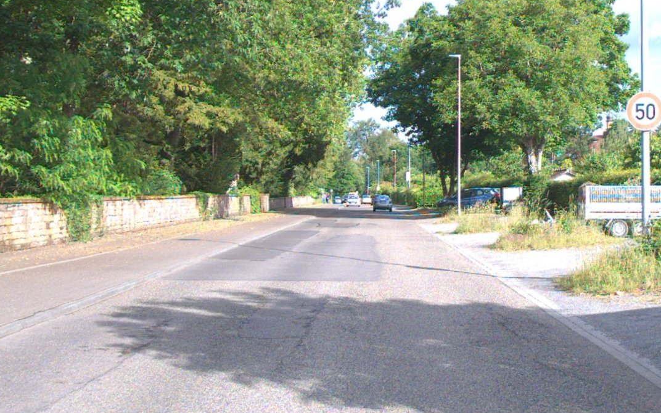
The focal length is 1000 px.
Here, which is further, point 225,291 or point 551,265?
point 551,265

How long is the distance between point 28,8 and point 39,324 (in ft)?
72.2

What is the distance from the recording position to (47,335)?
30.8 feet

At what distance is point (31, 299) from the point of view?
38.2 feet

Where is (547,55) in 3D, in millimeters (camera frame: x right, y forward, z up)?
(11803, 53424, 7873)

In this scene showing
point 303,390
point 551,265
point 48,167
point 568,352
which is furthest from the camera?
point 48,167

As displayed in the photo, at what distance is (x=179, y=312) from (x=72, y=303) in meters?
1.51

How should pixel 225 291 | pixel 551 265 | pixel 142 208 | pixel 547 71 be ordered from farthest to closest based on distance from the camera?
pixel 547 71 → pixel 142 208 → pixel 551 265 → pixel 225 291

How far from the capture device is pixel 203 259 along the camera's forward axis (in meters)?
20.2

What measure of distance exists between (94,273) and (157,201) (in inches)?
1009

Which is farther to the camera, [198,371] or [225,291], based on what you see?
[225,291]

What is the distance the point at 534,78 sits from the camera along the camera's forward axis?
5579 cm

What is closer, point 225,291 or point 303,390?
point 303,390

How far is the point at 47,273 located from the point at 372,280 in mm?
4833

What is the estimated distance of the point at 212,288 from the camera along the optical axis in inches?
558

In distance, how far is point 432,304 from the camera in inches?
486

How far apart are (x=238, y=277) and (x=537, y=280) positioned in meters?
4.86

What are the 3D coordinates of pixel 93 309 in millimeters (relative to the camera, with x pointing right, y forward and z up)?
(-2625, 11440, -1099)

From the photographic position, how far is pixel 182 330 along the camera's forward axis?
9.96 metres

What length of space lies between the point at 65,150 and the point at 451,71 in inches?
1433

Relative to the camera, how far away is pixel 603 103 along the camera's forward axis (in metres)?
65.0

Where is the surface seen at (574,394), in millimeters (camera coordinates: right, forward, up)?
(1685, 6770, -1241)

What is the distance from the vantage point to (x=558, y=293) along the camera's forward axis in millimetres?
13988
